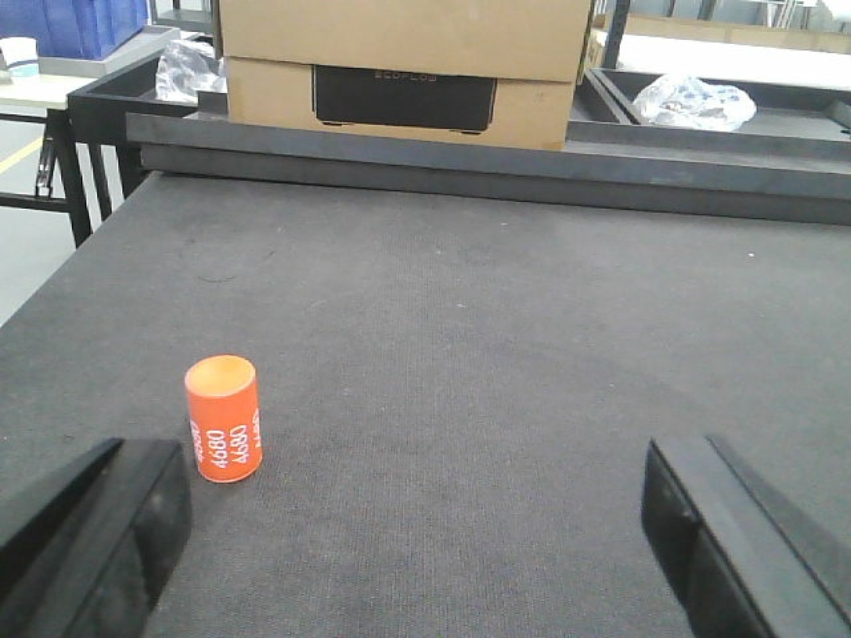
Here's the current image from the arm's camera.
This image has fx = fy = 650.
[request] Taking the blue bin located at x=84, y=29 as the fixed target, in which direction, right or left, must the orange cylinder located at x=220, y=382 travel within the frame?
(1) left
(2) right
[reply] (1) left
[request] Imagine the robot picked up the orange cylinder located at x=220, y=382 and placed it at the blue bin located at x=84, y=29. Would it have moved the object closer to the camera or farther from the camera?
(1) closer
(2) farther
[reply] (2) farther
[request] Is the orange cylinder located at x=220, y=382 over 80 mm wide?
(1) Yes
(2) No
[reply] (2) No
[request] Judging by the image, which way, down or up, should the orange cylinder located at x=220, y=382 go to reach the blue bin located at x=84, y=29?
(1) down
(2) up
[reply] (2) up
